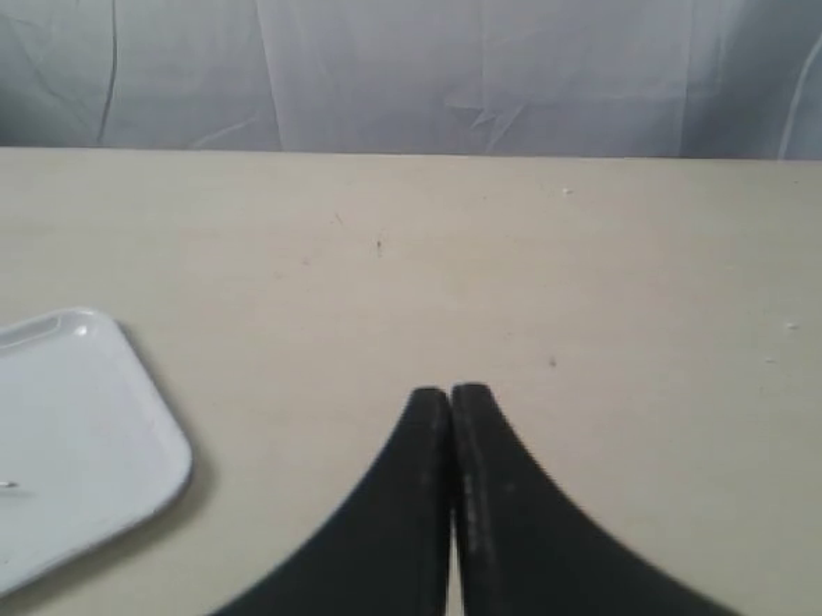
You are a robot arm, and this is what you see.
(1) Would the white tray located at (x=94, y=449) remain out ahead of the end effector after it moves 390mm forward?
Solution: nope
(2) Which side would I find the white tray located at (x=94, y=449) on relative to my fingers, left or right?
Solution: left
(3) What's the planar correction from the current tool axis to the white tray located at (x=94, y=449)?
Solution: 177mm to the left and 143mm down
